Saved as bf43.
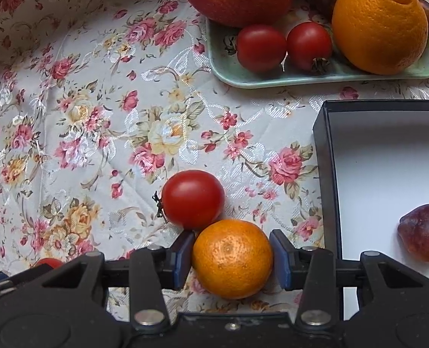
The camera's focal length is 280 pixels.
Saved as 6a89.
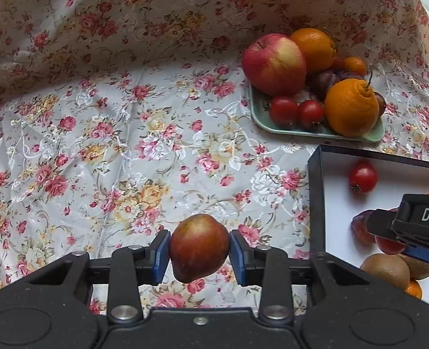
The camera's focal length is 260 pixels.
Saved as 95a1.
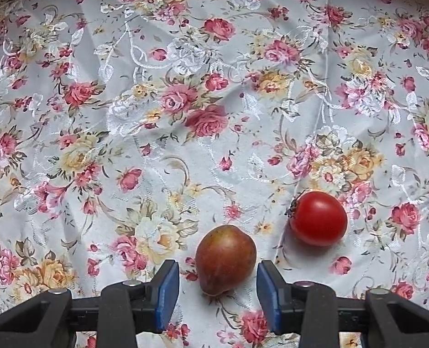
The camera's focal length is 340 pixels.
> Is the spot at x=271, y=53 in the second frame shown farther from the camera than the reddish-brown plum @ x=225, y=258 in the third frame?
Yes.
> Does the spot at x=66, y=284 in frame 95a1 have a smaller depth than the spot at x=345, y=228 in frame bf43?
No.
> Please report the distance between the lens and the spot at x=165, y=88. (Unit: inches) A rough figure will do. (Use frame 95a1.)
Roughly 10in.
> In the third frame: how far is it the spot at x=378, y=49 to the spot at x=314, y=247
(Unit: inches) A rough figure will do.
Roughly 7in.
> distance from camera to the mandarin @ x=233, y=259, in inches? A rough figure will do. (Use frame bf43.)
Roughly 5in.
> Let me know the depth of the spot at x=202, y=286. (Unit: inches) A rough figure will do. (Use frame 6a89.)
Roughly 9in.
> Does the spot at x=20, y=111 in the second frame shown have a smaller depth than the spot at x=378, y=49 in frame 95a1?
No.
